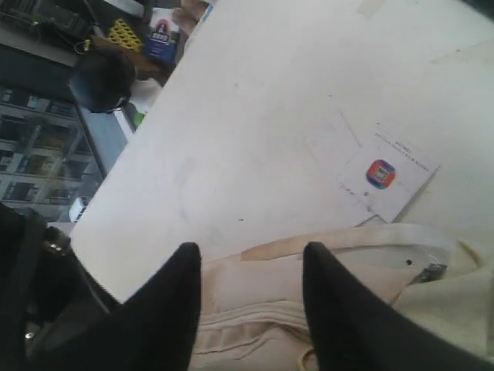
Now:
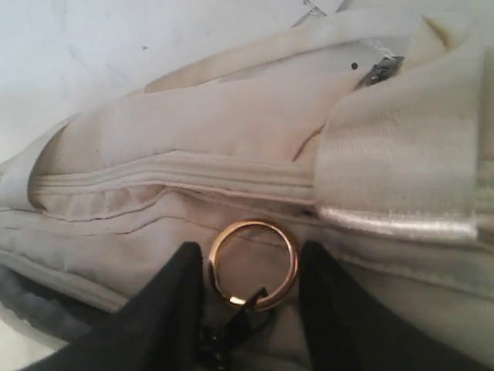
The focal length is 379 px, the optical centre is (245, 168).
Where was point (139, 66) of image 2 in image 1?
[233, 231]
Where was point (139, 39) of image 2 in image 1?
[237, 212]
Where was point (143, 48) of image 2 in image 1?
[240, 219]
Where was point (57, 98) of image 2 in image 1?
[160, 245]
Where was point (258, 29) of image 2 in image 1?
[332, 222]
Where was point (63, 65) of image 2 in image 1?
[173, 221]
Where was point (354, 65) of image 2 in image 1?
[409, 261]
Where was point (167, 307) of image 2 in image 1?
on the gripper
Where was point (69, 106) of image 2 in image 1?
[169, 252]
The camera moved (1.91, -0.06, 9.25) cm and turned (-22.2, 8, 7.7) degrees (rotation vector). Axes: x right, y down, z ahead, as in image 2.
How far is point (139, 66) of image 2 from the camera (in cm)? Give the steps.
In image 1: (233, 231)
Lens distortion: small
Corrected for the turn = (233, 231) rotated by (22.2, -8, -7.7) degrees = (177, 87)
Disparity in x = 177 - 139 = 38 px
Pixels from centre = 177 - 245 = -68 px
Depth = (focal length * move right - pixels from centre * move ahead) / disparity = (379 * 1.91 - (-68) * 9.25) / 38 = (723.89 - (-629)) / 38 = 1352.89 / 38 = 35.6 cm
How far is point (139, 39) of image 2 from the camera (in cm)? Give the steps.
In image 1: (237, 212)
Lens distortion: small
Corrected for the turn = (237, 212) rotated by (22.2, -8, -7.7) degrees = (178, 67)
Disparity in x = 178 - 139 = 39 px
Pixels from centre = 178 - 245 = -67 px
Depth = (focal length * move right - pixels from centre * move ahead) / disparity = (379 * 1.91 - (-67) * 9.25) / 39 = (723.89 - (-619.75)) / 39 = 1343.64 / 39 = 34.5 cm
